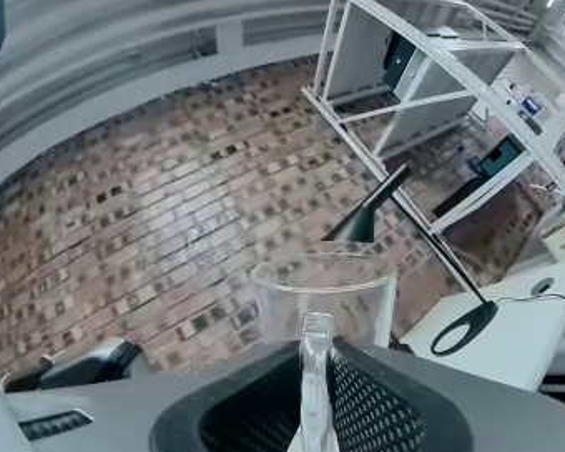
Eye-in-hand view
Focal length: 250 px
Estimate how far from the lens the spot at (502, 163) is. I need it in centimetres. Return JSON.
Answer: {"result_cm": 60.3}
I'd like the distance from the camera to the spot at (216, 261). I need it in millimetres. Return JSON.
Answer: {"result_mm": 991}
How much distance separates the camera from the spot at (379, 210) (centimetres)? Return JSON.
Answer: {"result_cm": 111.3}
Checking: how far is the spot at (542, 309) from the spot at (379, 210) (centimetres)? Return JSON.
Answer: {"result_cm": 80.2}
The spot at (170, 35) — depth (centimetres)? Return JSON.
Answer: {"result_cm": 123.0}
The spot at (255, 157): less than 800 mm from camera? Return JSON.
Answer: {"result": false}
